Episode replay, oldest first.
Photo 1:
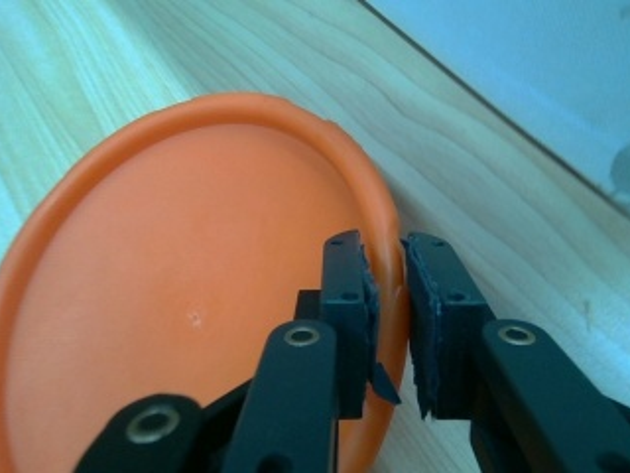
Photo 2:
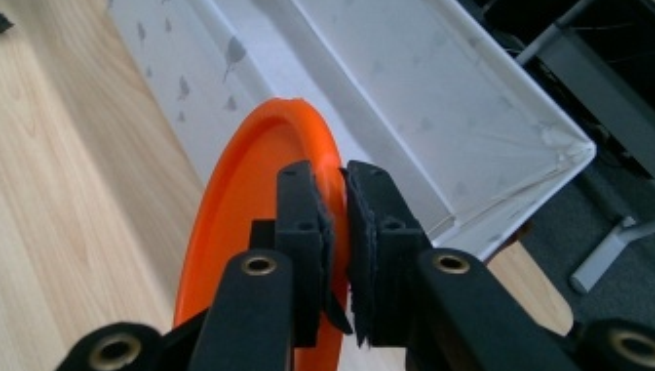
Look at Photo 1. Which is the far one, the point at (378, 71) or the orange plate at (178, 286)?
the point at (378, 71)
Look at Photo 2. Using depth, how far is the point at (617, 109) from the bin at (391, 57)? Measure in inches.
55.5in
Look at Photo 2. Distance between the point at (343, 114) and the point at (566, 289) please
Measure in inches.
53.2in
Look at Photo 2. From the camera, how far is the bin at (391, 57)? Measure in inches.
21.5in
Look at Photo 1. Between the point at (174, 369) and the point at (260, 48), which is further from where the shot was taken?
the point at (260, 48)
